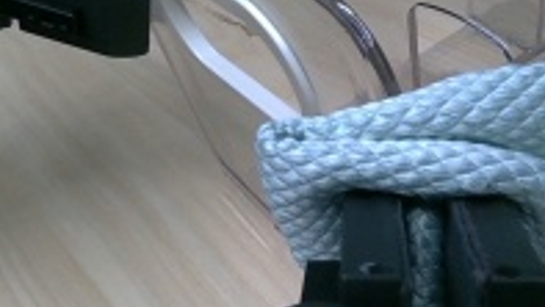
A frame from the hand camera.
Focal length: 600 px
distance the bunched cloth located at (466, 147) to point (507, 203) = 1.1 cm
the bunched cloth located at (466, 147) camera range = 8.3 cm
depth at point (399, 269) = 7.1 cm
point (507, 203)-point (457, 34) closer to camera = point (507, 203)
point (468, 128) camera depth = 8.3 cm
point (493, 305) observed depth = 6.7 cm
